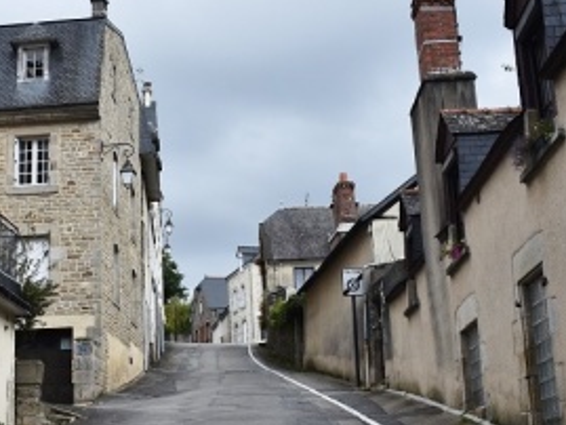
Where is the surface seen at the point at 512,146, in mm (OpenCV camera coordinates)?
(2499, -726, 11649)

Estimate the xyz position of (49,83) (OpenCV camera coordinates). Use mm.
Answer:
(-5825, -3235, 25402)

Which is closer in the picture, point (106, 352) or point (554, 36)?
point (554, 36)

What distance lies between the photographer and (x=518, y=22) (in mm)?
11195

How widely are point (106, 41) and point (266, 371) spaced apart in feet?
41.6

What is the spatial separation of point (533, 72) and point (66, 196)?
15.6 meters

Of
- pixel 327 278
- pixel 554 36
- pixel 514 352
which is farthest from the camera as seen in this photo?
pixel 327 278

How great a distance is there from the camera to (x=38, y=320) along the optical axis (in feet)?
78.9

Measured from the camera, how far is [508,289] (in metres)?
12.4

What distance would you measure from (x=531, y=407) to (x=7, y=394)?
25.4ft

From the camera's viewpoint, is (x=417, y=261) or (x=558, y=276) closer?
(x=558, y=276)

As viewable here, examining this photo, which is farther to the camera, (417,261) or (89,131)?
(89,131)

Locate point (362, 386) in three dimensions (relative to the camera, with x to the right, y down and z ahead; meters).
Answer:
(1.89, 4.15, 24.93)

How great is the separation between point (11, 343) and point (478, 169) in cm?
755

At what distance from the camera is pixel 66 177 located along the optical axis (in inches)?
971

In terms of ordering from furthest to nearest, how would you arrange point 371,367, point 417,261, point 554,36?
point 371,367, point 417,261, point 554,36

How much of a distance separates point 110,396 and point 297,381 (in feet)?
18.0

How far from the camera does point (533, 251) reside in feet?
36.5

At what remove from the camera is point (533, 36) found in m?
11.1

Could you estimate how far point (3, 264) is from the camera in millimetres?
17084

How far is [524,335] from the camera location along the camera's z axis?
11809 mm

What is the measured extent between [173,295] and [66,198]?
41204 millimetres

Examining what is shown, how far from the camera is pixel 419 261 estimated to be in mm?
18275
